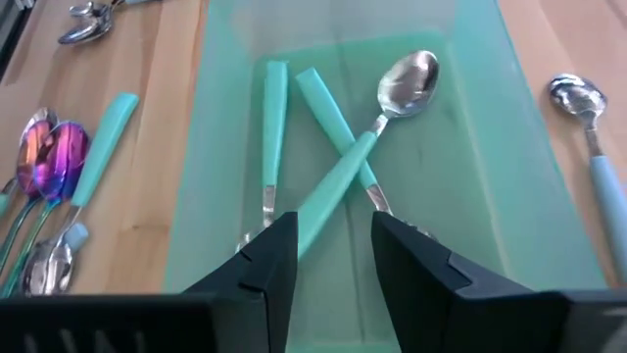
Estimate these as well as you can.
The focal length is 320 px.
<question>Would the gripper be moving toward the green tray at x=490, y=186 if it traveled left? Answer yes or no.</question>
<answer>No.</answer>
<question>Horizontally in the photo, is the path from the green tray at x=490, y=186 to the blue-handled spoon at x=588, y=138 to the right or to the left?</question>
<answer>Right.</answer>
